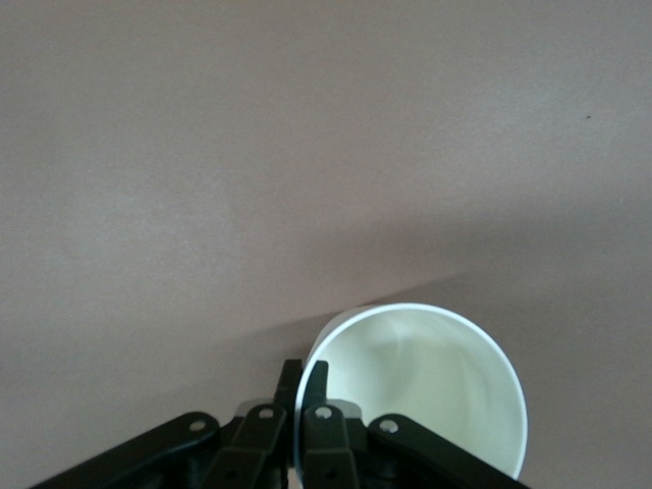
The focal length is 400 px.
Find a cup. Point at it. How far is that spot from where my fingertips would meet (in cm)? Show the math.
Where the fingertips would meet: pixel (304, 398), depth ~ 16.4 cm
Cup: pixel (415, 361), depth ~ 20.4 cm
Ahead = object depth - fingertip depth = 20.4 - 16.4 = 4.0 cm
Right of the fingertips ~ 5.5 cm
Down from the fingertips ~ -0.4 cm
Total distance = sqrt(ahead**2 + right**2 + down**2) = sqrt(4.0**2 + 5.5**2 + (-0.4)**2) = 6.8 cm
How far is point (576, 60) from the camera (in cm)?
21.3
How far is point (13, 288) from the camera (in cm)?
20.9
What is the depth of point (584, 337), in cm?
21.9
